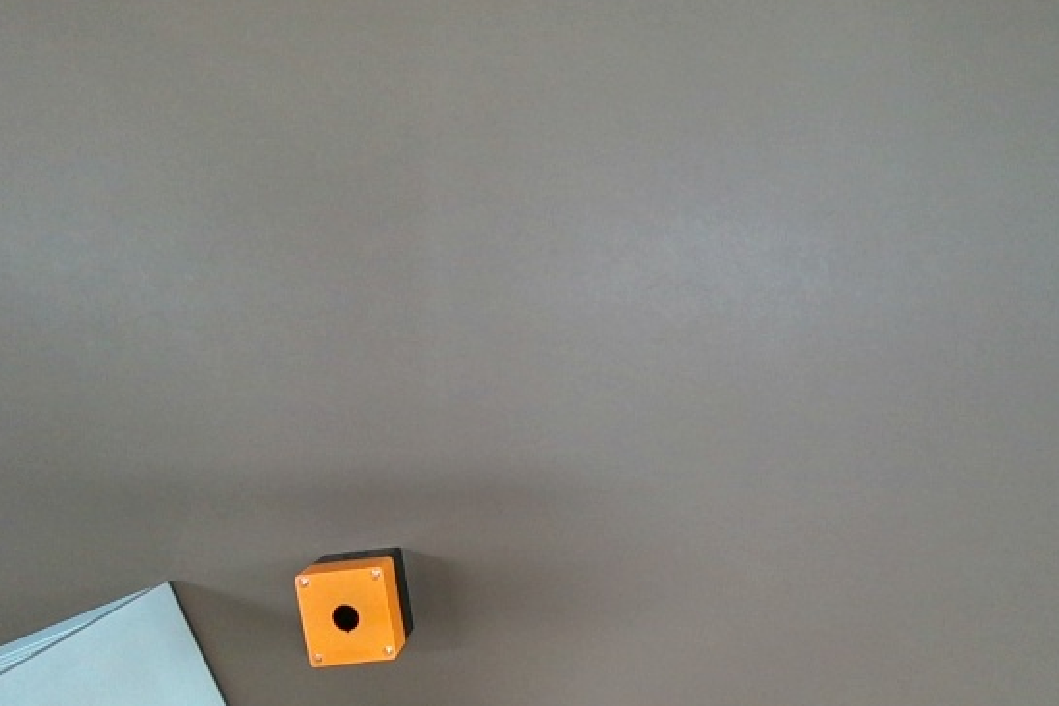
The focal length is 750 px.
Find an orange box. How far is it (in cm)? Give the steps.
Pixel: (355, 620)
Edges: (300, 614), (407, 602)
Apparent size = √((407 - 300)² + (614 - 602)²) = 108 px
Physical size ≈ 8.4 cm
Distance = focal length · physical size / apparent size = 750 · 8.4 / 108 = 58.3 cm
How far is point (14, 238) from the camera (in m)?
0.609
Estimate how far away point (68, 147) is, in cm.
59.8
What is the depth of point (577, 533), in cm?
63.5
